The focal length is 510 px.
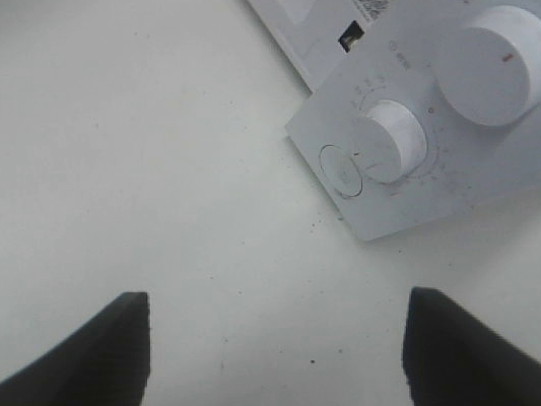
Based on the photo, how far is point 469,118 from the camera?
185mm

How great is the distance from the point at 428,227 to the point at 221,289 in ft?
0.521

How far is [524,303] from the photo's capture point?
0.379m

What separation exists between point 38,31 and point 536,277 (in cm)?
38.9

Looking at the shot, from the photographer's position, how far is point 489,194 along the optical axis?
0.218 m

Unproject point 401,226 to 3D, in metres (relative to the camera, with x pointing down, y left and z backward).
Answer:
(0.013, -0.073, -0.283)

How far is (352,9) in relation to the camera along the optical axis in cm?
26.5

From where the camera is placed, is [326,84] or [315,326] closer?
[326,84]

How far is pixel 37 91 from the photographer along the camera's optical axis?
1.015 feet

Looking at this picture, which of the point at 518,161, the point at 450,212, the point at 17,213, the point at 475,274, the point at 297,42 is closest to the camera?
the point at 518,161

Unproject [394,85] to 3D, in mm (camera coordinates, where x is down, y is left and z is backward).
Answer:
(-53, -56, -227)

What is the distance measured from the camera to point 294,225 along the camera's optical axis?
33.6 cm

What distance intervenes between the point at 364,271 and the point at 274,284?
2.57 inches

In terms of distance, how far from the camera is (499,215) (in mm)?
390

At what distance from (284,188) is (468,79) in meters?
0.178

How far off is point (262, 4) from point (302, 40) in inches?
1.59

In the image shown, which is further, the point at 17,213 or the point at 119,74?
the point at 119,74

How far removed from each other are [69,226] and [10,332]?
0.062m

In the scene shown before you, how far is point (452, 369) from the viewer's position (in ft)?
0.312

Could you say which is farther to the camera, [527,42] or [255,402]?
[255,402]

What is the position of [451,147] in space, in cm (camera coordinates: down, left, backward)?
(-2.4, -7.9, -22.0)

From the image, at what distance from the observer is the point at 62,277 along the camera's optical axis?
0.285 meters

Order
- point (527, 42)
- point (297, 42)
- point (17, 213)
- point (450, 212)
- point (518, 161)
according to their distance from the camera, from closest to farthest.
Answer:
point (527, 42)
point (518, 161)
point (450, 212)
point (17, 213)
point (297, 42)
